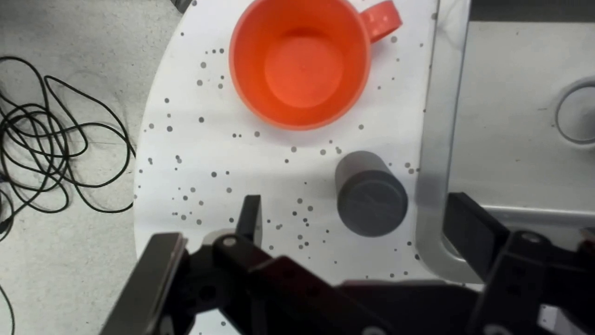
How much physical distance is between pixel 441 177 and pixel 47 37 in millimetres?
931

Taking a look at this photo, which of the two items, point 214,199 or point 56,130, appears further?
point 56,130

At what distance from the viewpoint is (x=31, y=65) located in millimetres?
794

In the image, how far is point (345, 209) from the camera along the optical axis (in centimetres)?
13.5

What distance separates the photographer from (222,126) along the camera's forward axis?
0.622 feet

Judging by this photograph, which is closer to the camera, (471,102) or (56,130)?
(471,102)

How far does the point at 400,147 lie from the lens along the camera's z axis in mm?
182

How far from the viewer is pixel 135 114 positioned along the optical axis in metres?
0.789

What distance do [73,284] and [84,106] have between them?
0.463 m

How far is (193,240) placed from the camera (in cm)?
20.4

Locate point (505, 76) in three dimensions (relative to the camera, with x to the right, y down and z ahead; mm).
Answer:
(141, -61, 230)

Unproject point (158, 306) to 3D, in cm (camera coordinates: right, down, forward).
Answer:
(-3.2, 3.2, 7.9)

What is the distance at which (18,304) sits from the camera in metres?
0.916

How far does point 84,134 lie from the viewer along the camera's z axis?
80.9 cm

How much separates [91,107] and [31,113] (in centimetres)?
15.2

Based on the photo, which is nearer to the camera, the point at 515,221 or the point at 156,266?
the point at 156,266

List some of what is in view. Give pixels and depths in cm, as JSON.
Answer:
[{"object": "dark grey cylinder", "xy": [372, 200], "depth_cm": 13.1}, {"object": "orange cup", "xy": [300, 70], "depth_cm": 17.7}]

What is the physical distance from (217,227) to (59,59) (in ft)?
2.687
